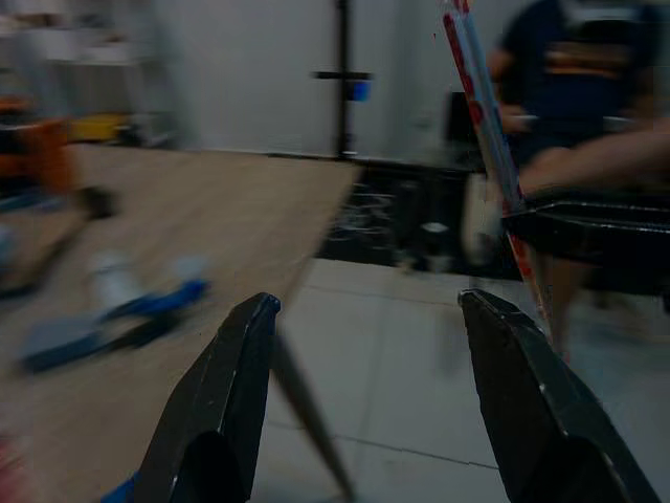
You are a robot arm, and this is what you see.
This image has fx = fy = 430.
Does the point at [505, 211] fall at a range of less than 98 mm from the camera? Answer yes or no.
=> no
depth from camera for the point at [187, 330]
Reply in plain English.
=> Roughly 275 mm.
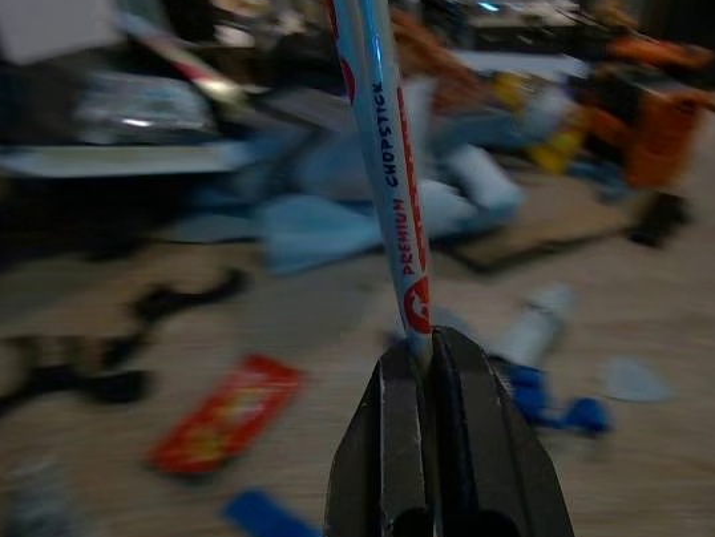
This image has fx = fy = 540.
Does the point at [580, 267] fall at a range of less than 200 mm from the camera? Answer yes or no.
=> no
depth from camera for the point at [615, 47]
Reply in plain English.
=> Roughly 462 mm.
